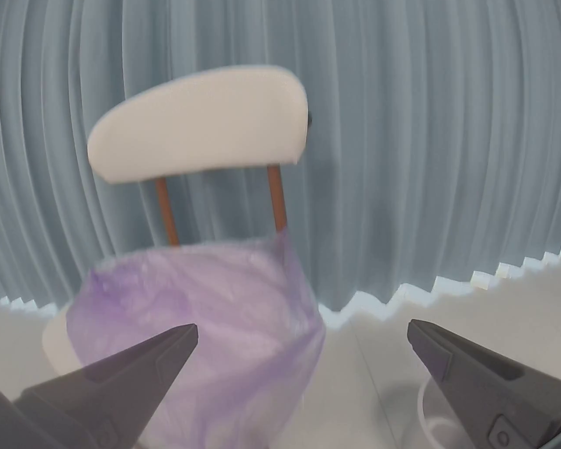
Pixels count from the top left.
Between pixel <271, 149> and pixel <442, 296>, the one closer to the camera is pixel <271, 149>.
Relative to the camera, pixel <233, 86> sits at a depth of 36.6 cm.
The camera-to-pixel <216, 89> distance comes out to 37.5 cm.
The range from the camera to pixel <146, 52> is 47.3 cm.
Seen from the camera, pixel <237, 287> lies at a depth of 30.3 cm.
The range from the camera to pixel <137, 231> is 67.5 cm.
